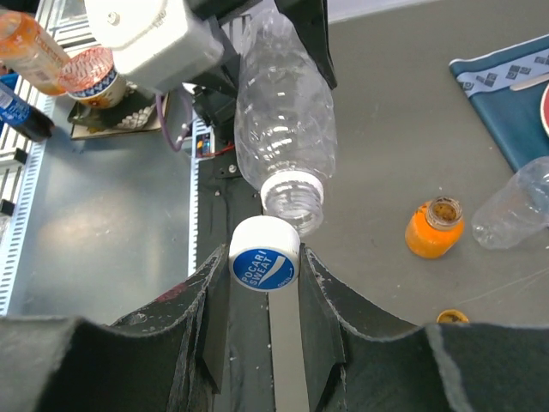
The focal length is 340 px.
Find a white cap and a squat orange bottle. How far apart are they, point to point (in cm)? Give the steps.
White cap: at (263, 251), depth ≈ 12.8 cm
Squat orange bottle: at (435, 227), depth ≈ 40.7 cm
Difference in the image plane ≈ 20.0 cm
Depth difference = 40.7 - 12.8 = 27.9 cm
Total distance = sqrt(difference in the image plane^2 + depth difference^2) = sqrt(20.0^2 + 27.9^2) = 34.3 cm
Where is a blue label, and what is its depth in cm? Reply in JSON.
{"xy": [263, 269], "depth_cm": 13.3}
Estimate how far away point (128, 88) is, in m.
0.686
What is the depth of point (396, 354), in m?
0.039
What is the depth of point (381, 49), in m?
0.647
